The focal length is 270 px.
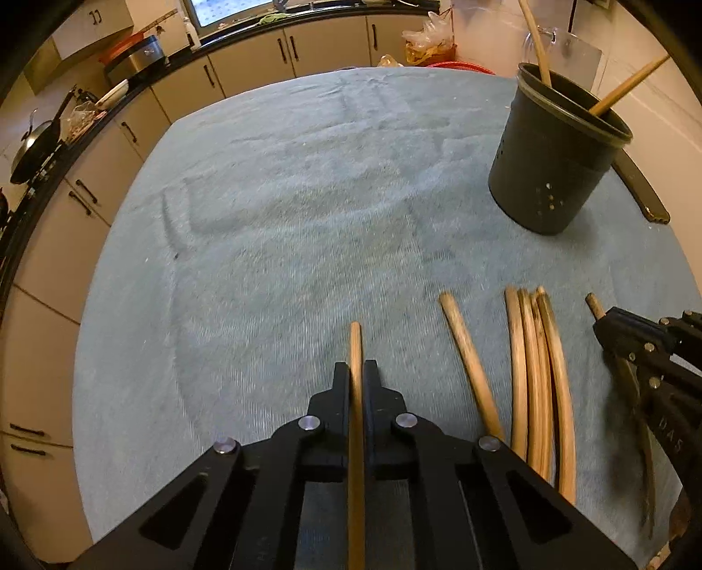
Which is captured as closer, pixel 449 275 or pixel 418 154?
pixel 449 275

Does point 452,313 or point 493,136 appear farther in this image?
point 493,136

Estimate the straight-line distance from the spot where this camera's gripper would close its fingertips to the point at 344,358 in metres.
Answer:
0.007

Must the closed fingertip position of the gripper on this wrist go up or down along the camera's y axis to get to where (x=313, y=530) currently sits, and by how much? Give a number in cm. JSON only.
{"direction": "down", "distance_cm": 7.8}

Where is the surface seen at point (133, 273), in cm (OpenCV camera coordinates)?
(-18.5, -2.4, 17.3)

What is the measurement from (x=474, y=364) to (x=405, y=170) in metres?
0.146

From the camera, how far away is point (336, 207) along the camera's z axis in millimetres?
173

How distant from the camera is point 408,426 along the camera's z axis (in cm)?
7.4

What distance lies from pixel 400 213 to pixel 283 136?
155 mm

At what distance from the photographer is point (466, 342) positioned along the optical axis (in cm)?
12.5

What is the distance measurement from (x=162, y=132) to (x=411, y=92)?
4.559ft

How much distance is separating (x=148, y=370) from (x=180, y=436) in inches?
2.01

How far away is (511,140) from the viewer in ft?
0.402

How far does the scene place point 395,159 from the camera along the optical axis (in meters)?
0.190

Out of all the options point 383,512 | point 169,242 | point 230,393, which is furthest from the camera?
point 169,242

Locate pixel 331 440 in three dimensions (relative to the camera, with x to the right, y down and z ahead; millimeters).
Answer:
(-6, 42, 73)

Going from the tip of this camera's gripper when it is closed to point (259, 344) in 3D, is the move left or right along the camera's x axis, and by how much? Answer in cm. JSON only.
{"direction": "left", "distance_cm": 4.9}

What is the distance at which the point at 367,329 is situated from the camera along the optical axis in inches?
5.39

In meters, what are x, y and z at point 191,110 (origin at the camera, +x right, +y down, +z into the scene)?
(-0.828, -0.993, 0.953)

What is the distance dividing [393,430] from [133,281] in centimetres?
22.2

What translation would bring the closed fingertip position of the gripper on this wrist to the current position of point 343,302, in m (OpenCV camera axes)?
(-0.004, -0.034, 0.014)

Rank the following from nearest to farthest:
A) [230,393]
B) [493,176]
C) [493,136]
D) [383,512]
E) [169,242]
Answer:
[383,512]
[230,393]
[493,176]
[169,242]
[493,136]

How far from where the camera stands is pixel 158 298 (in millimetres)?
159

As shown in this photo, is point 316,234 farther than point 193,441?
Yes

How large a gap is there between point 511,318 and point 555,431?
2.76 inches

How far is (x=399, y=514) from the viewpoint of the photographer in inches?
3.83

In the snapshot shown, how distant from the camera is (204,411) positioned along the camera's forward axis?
0.125 metres
